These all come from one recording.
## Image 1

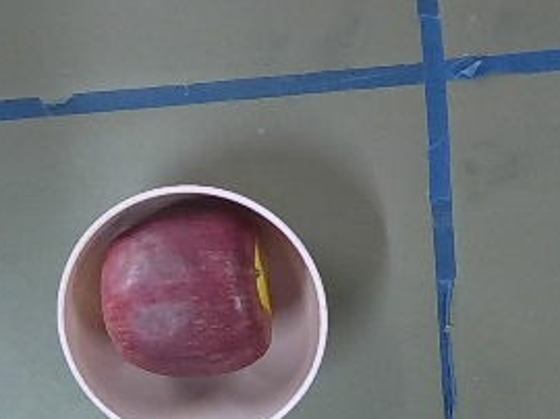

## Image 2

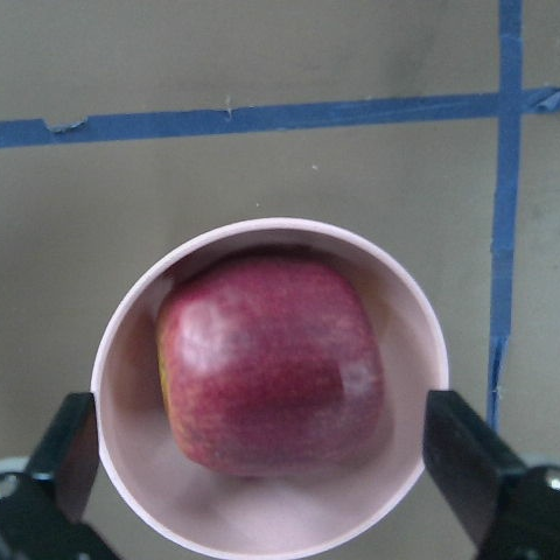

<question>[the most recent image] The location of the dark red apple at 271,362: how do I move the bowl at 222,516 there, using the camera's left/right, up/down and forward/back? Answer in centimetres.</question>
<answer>Right: 1.4 cm / up: 6.3 cm / back: 4.1 cm.</answer>
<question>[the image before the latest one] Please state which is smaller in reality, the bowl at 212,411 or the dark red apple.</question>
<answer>The dark red apple.</answer>
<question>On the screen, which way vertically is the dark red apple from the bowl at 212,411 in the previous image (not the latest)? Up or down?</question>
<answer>Up.</answer>
